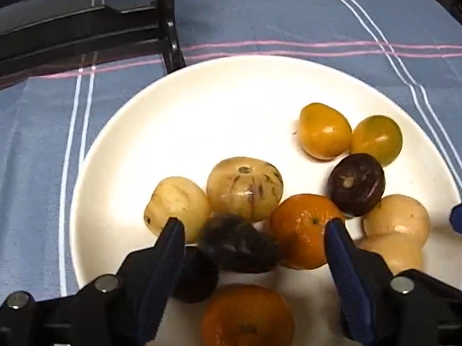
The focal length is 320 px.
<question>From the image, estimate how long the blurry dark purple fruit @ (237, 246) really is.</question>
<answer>4.0 cm</answer>
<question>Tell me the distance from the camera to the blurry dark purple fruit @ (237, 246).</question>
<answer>14.3 cm</answer>
